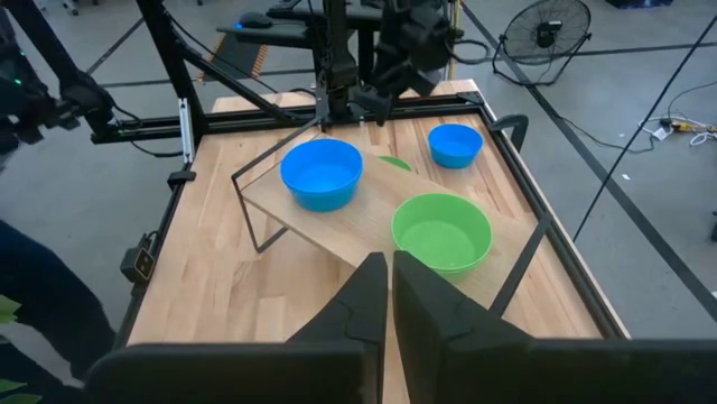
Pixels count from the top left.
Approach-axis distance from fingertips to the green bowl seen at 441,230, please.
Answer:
33.7 centimetres
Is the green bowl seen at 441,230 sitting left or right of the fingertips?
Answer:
Right
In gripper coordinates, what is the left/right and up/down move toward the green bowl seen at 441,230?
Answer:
Right: 10.1 centimetres, down: 14.3 centimetres
